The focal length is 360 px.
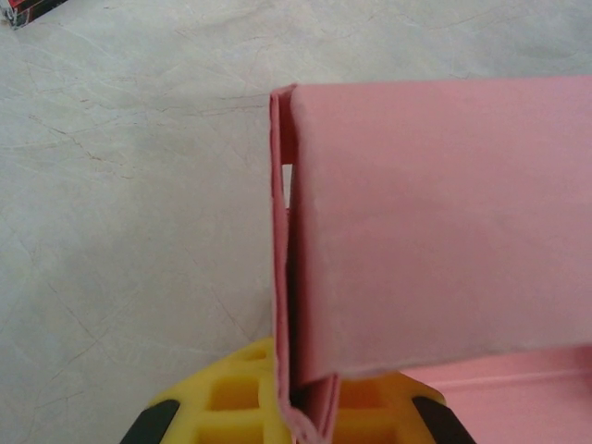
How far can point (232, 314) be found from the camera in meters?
0.133

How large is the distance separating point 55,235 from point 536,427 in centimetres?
19.3

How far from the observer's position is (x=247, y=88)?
0.573 feet

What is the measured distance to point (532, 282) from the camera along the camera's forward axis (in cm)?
6.5

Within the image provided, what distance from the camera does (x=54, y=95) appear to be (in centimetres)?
15.3

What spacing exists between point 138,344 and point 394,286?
3.84 inches

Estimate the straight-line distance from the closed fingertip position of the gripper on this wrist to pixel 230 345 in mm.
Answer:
43

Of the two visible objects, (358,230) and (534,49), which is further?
(534,49)

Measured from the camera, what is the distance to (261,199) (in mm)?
153

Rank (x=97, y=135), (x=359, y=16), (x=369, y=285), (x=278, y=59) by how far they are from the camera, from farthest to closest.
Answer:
(x=359, y=16) > (x=278, y=59) > (x=97, y=135) > (x=369, y=285)

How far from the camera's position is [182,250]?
5.45 inches

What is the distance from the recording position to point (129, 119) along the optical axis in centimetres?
15.5

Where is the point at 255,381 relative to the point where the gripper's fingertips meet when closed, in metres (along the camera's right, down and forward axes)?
(-0.008, -0.005, -0.023)

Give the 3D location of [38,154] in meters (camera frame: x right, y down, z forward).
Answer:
(-0.100, -0.027, 0.142)

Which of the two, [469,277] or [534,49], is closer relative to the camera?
[469,277]

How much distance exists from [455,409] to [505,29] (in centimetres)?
23.4

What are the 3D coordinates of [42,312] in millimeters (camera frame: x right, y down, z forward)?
(-84, 30, 121)

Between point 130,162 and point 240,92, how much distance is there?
6.1 centimetres

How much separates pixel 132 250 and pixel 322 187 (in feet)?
0.301

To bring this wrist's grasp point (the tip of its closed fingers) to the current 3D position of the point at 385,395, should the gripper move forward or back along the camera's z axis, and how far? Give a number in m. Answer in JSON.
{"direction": "back", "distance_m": 0.029}

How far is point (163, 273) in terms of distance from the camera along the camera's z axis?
5.26 inches

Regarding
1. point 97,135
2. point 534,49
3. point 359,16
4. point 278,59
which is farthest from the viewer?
point 534,49

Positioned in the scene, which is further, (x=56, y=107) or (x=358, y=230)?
(x=56, y=107)

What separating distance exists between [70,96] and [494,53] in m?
0.237

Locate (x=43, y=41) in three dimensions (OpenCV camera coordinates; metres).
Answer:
(-0.112, -0.082, 0.162)

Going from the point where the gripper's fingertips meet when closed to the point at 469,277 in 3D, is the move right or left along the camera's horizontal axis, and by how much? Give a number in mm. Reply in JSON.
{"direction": "right", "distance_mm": 31}

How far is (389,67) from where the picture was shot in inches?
7.83
